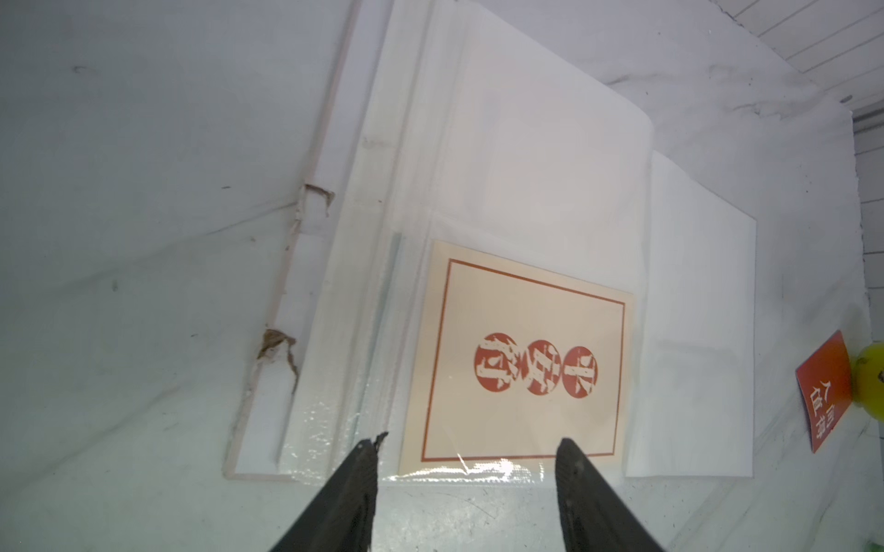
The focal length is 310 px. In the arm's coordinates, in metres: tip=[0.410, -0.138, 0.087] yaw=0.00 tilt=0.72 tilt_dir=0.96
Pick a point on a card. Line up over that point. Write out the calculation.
Card: pixel (520, 380)
Where the gripper would land: (396, 399)
Error right in the image ≈ 0.074 m
Error up in the image ≈ 0.002 m
Image right, in the arm's axes = (cos(yaw), sin(yaw)) = (cos(0.00), sin(0.00)) = (1.000, 0.000)
Image up, in the arm's axes = (-sin(yaw), cos(yaw)) = (0.000, 1.000)
Move = error right × image right + error up × image up = 0.074 × (1.000, 0.000) + 0.002 × (0.000, 1.000) = (0.074, 0.002) m
Goal = tip + move = (0.410, -0.138) + (0.074, 0.002) = (0.484, -0.136) m
Length of the move = √(0.074² + 0.002²) = 0.074 m
Lined up to begin with (within 0.02 m)? 0.074 ≥ 0.02, so no
